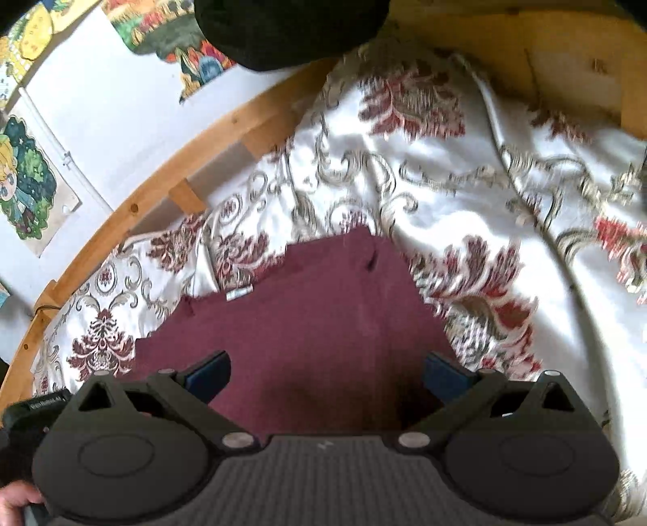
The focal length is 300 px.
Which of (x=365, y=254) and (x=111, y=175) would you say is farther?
(x=111, y=175)

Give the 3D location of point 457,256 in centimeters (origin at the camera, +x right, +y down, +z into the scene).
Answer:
(11.3, -2.3, 24.7)

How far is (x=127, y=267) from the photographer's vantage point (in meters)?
0.54

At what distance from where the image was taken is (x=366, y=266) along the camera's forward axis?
0.30 meters

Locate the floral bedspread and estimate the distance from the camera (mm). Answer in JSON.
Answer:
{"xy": [464, 170], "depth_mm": 293}

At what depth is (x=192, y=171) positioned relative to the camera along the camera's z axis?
21.23 inches

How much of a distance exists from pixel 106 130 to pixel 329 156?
525mm

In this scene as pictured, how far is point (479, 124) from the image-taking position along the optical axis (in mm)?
300

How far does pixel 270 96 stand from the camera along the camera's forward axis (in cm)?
49.4

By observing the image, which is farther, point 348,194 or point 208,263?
point 208,263

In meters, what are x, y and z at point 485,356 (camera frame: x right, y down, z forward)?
(0.118, 0.056, 0.201)

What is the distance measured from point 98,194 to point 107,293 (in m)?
0.25

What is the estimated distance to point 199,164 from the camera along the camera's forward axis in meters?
0.54

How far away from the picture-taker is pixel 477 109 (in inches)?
11.93

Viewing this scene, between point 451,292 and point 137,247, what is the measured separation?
61.8cm

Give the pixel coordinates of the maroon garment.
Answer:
[323,323]

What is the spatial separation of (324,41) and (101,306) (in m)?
0.61

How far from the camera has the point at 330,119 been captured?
0.42 metres

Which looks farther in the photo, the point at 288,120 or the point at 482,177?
the point at 288,120
